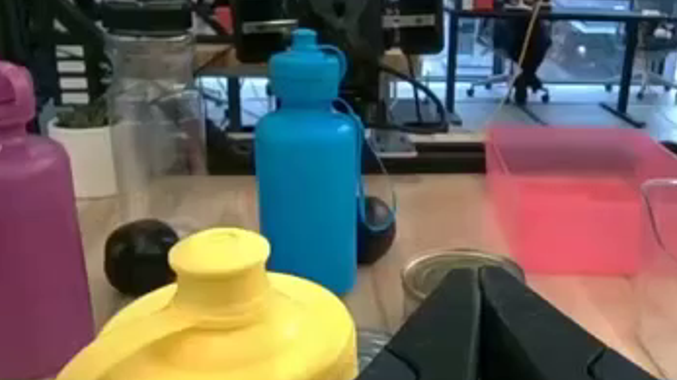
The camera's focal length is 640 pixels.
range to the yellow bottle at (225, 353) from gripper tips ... 4.4 cm
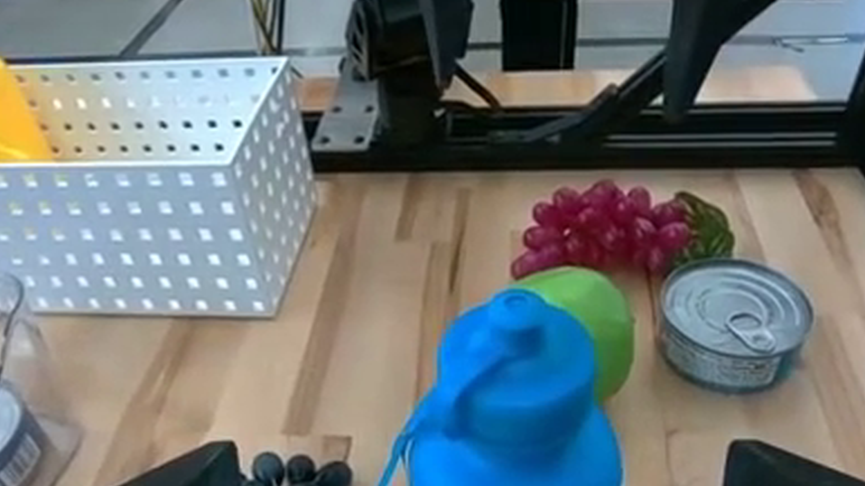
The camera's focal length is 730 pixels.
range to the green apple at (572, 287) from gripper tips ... 28.7 cm
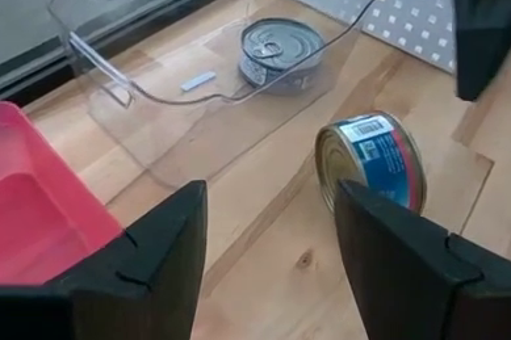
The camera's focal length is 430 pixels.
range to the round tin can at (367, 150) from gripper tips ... 18.3 cm
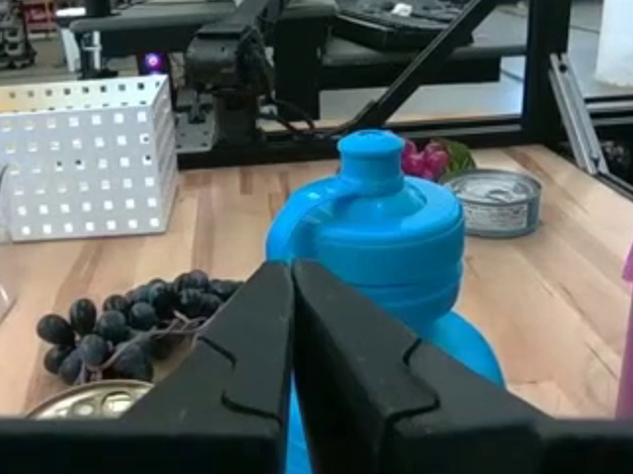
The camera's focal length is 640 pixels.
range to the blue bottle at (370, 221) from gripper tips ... 7.1 cm
